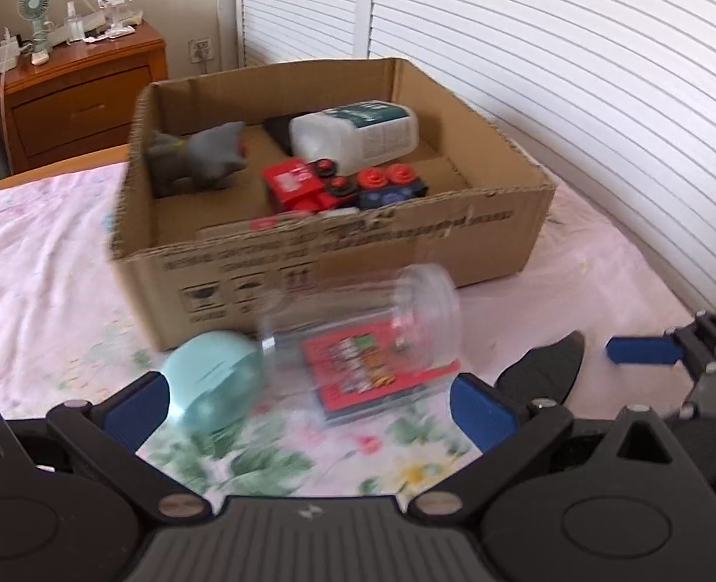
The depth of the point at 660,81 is three hundred fifty-three millimetres.
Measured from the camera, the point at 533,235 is two hundred sixty-eight millimetres away.
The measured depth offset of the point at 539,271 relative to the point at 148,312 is one hundred two millimetres.
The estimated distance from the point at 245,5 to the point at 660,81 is one thousand two hundred sixty-four millimetres.
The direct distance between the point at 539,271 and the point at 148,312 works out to two hundred sixty-one millimetres.
